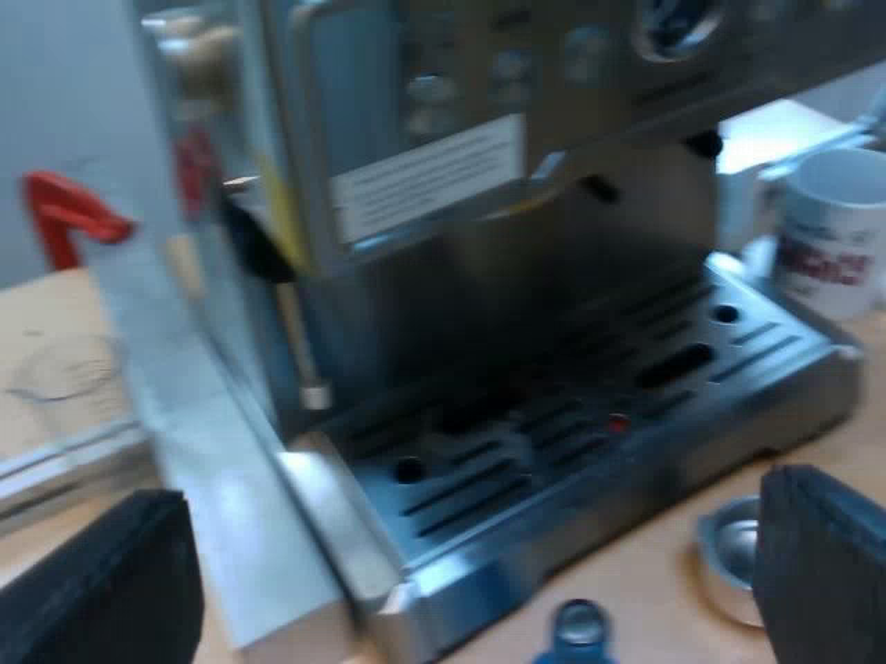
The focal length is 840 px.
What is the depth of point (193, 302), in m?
0.59
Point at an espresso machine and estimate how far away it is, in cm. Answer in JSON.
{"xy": [472, 305], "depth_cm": 47.9}
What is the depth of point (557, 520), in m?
0.41
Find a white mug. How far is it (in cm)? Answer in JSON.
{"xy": [832, 242], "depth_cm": 55.0}
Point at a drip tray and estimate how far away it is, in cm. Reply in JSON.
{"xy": [447, 501], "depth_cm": 42.1}
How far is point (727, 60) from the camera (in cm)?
32.2
